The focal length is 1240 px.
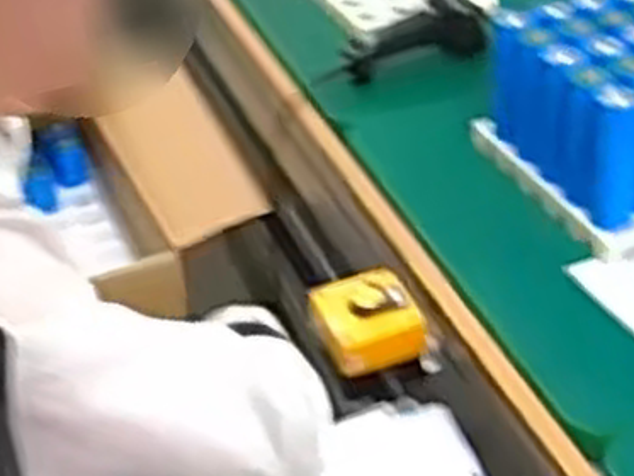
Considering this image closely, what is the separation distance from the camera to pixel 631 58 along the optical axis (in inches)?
42.49

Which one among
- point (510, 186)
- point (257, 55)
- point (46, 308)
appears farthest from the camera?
point (257, 55)

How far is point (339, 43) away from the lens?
1419mm

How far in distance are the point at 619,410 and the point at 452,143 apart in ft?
1.419

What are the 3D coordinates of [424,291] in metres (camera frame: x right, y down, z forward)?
(0.095, 0.047, 1.098)

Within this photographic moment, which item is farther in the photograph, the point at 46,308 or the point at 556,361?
the point at 556,361

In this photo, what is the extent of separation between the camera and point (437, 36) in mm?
1397

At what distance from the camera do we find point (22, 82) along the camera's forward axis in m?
0.839

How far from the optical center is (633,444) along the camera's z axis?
893 millimetres

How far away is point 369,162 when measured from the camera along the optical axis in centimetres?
124.8

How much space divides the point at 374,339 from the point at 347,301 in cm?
5.0

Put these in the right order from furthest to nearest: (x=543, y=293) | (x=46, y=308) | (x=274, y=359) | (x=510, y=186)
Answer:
(x=510, y=186)
(x=543, y=293)
(x=274, y=359)
(x=46, y=308)

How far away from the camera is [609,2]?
1.183 m

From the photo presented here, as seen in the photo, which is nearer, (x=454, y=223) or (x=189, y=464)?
(x=189, y=464)

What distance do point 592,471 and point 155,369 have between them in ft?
1.033

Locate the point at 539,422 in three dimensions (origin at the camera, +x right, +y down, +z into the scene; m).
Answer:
(0.168, 0.140, 0.931)

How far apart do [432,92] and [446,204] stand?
0.212 meters

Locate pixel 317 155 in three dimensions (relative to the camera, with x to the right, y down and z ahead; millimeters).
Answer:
(2, -89, 1351)

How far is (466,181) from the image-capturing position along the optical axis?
4.001 ft

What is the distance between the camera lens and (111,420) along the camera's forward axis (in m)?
0.825

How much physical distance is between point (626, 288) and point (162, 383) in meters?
0.420

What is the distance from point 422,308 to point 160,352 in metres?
0.318

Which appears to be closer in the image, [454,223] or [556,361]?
[556,361]
